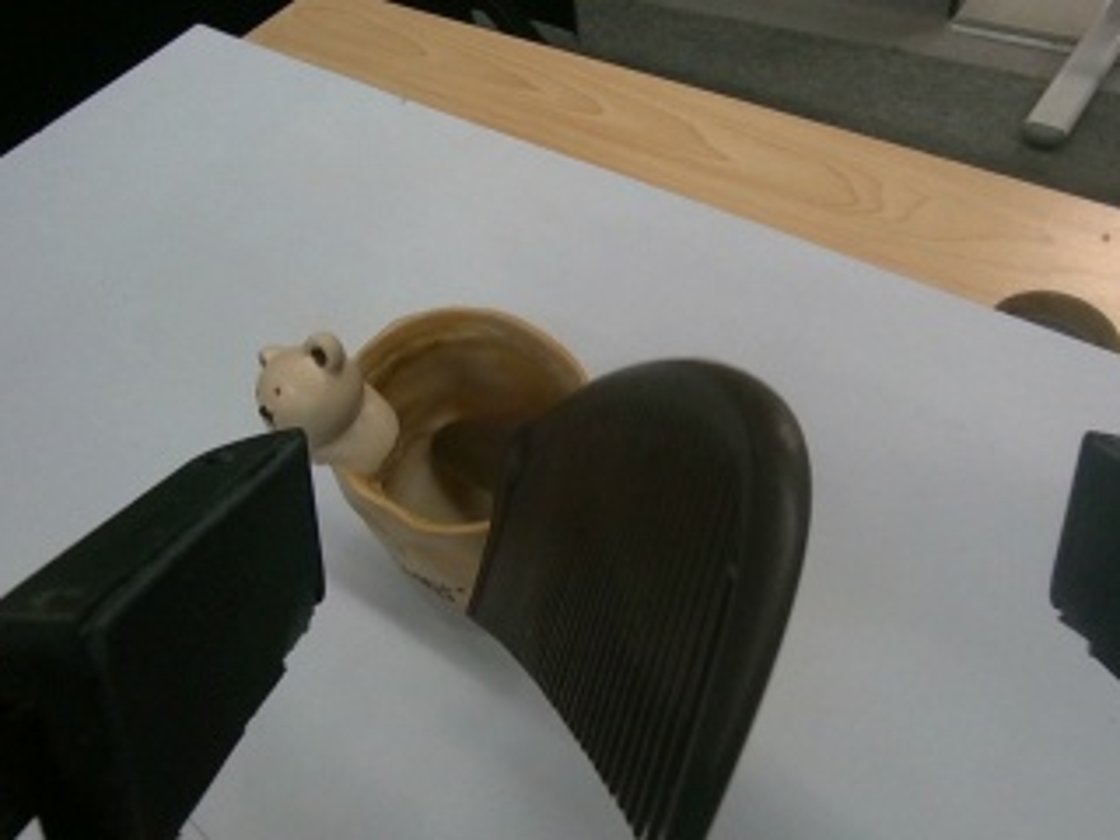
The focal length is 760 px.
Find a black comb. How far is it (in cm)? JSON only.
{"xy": [638, 575], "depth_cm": 9.2}
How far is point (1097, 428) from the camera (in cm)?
25.8
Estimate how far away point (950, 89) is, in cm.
139.7
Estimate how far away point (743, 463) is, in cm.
7.8
